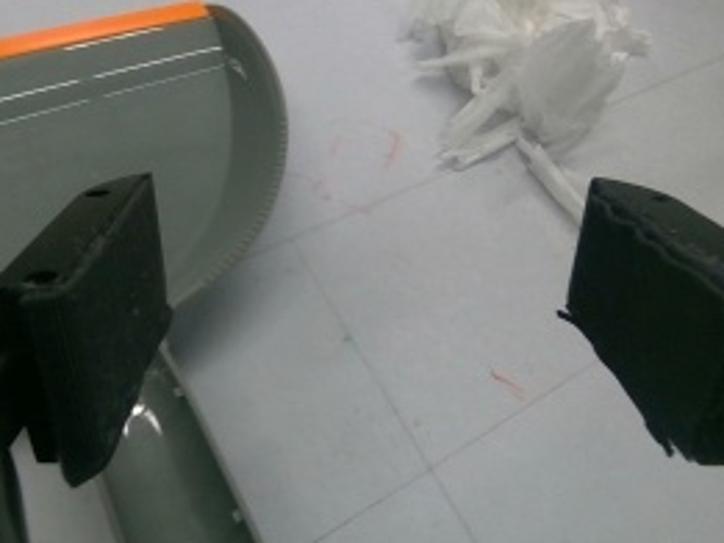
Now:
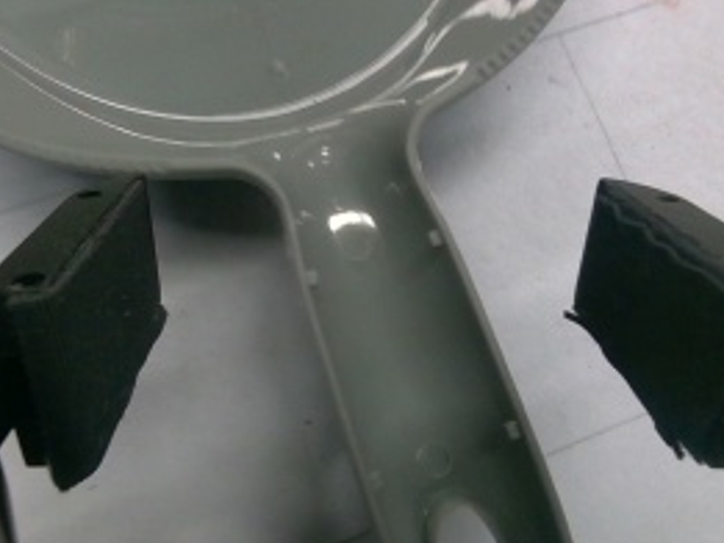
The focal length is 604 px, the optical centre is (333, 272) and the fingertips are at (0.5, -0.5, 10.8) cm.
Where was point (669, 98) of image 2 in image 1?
[372, 273]
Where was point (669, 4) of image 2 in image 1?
[364, 211]
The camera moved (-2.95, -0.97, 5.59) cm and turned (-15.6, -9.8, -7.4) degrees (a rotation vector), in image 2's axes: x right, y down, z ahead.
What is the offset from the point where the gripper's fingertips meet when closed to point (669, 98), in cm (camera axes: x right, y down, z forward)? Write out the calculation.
Same point in image 1: (372, 273)
Lens distortion: small
Corrected for the turn = (372, 273) rotated by (15.6, 9.8, 7.4) degrees = (492, 115)
Shift in x = 492 - 669 = -177 px
Pixels from centre = 492 - 333 = 159 px
Depth = (focal length * move right - pixels from centre * move ahead) / shift = (604 * (-2.95) - 159 * 5.59) / (-177) = (-1781.8 - 888.81) / (-177) = -2670.61 / (-177) = 15.1 cm
Right of the camera = (x - centre x) * depth / focal length = (669 - 333) * 15.1 / 604 = 8.4 cm
Down from the camera = (y - centre y) * depth / focal length = (98 - 272) * 15.1 / 604 = -4.4 cm
From the fingertips = (right, down, depth) - fingertips = (8.4, -4.4, 15.1) - (0.5, -0.5, 10.8) = (7.9, -3.9, 4.3) cm
Would closing now pinch that exact spot? no
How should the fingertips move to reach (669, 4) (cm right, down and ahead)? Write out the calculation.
Same point in image 1: (364, 211)
Lens distortion: small
Corrected for the turn = (364, 211) rotated by (15.6, 9.8, 7.4) degrees = (496, 44)
Shift in x = 496 - 669 = -173 px
Pixels from centre = 496 - 333 = 163 px
Depth = (focal length * move right - pixels from centre * move ahead) / shift = (604 * (-2.95) - 163 * 5.59) / (-173) = (-1781.8 - 911.17) / (-173) = -2692.97 / (-173) = 15.6 cm
Right of the camera = (x - centre x) * depth / focal length = (669 - 333) * 15.6 / 604 = 8.7 cm
Down from the camera = (y - centre y) * depth / focal length = (4 - 272) * 15.6 / 604 = -6.9 cm
From the fingertips = (right, down, depth) - fingertips = (8.7, -6.9, 15.6) - (0.5, -0.5, 10.8) = (8.2, -6.4, 4.8) cm
Would closing now pinch that exact spot? no
